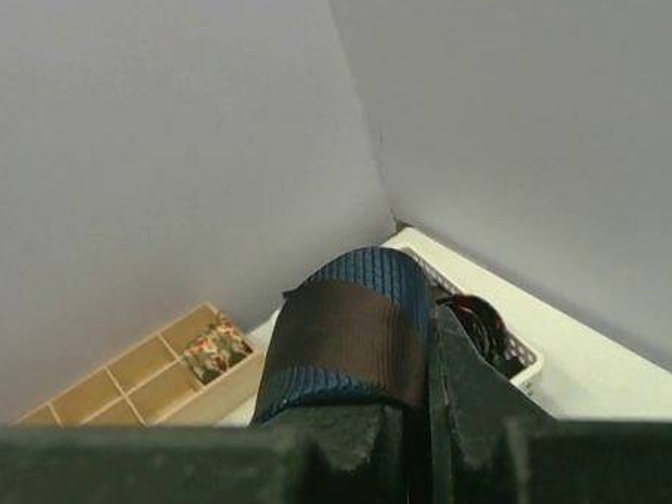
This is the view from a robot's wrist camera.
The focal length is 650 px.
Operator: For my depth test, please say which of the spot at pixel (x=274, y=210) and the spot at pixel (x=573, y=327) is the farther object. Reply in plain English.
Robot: In this photo, of the spot at pixel (x=274, y=210) and the spot at pixel (x=573, y=327), the more distant one is the spot at pixel (x=274, y=210).
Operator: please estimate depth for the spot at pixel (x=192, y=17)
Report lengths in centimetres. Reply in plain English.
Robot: The estimated depth of the spot at pixel (x=192, y=17) from the camera is 79.5 centimeters.
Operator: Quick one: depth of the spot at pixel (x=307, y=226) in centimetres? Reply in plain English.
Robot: Relative to the camera, the spot at pixel (x=307, y=226) sits at a depth of 100.2 centimeters.
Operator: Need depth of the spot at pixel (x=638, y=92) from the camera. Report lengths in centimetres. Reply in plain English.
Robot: The camera sees the spot at pixel (x=638, y=92) at a depth of 53.4 centimeters.
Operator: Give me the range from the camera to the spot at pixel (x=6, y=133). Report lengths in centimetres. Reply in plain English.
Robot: The depth of the spot at pixel (x=6, y=133) is 74.2 centimeters.
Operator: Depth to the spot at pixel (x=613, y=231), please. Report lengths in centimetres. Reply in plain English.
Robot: The camera is separated from the spot at pixel (x=613, y=231) by 65.4 centimeters.
